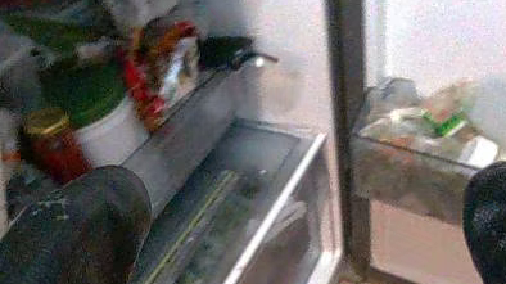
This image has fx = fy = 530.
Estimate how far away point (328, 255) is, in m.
0.90
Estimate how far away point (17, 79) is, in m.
0.49
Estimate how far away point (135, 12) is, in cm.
58.1
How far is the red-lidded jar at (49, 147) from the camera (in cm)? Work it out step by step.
Real span: about 3.8 cm
Opposite edges: (35, 154), (73, 136)
Apparent span = sqrt((73 - 35)^2 + (154 - 136)^2) = 42 px
Distance from the camera = focal length * real span / apparent span = 530 * 3.8 / 42 = 48.0 cm
